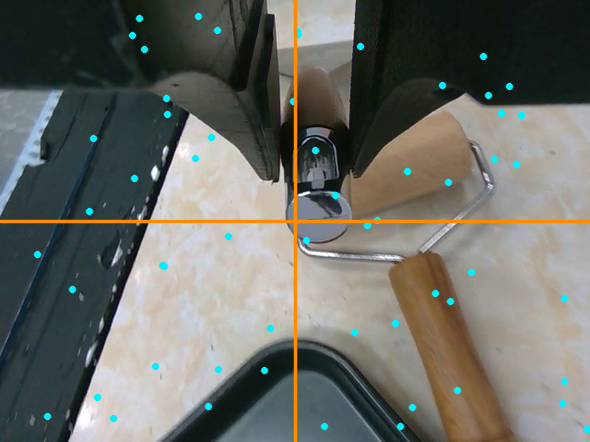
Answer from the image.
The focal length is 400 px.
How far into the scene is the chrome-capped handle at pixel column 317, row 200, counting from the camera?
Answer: Around 4.3 in.
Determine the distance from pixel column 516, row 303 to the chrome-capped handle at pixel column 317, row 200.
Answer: Best guess: 6.1 in.
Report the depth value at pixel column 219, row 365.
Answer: About 9.2 in.
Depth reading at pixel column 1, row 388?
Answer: Approximately 10.2 in.
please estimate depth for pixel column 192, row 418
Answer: Depth: 7.9 in.
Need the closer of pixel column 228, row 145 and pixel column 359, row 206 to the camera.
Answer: pixel column 359, row 206
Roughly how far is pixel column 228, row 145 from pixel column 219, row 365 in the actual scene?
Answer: Looks like 5.7 in.
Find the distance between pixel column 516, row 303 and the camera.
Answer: It's about 8.1 in away.
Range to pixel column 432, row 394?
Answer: The camera is 7.9 in from pixel column 432, row 394.
